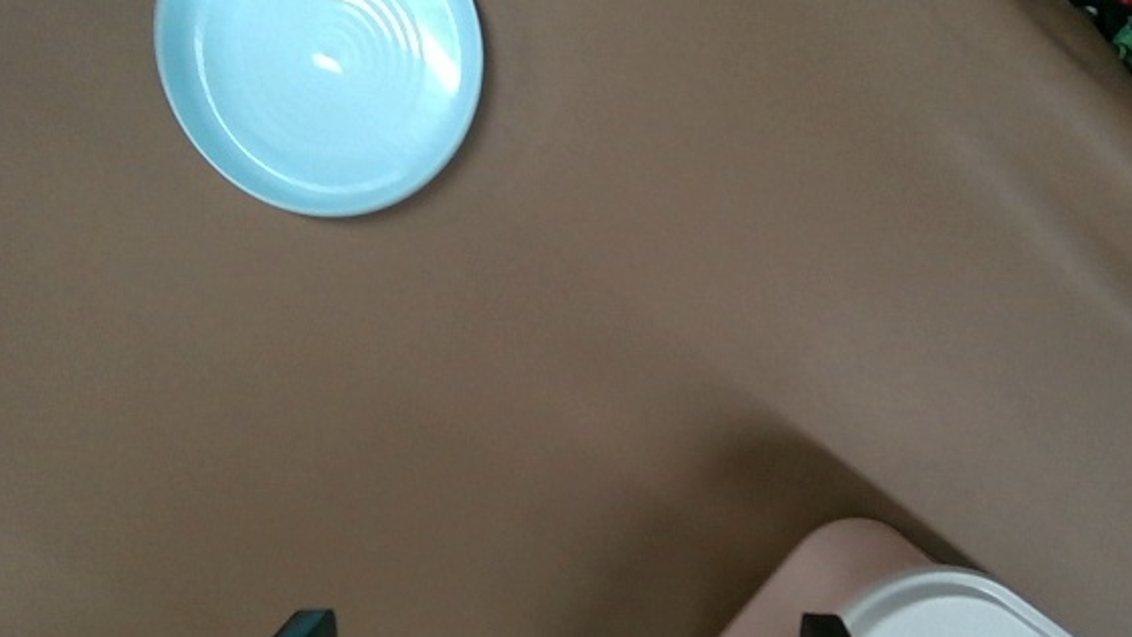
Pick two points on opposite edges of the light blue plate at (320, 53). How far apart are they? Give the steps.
Real size ~ 18.5 cm
Edges: (156, 45), (482, 45)
Size in pixels = 482 - 156 = 326 px
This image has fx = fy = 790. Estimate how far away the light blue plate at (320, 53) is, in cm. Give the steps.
Distance from the camera = focal length * real size / size in pixels = 790 * 18.5 / 326 = 44.8 cm
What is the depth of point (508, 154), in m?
0.482
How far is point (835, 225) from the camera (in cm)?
50.1
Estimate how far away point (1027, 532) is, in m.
0.549
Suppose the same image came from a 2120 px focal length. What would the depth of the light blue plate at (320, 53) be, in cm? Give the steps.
Distance from the camera = focal length * real size / size in pixels = 2120 * 18.5 / 326 = 120.3 cm
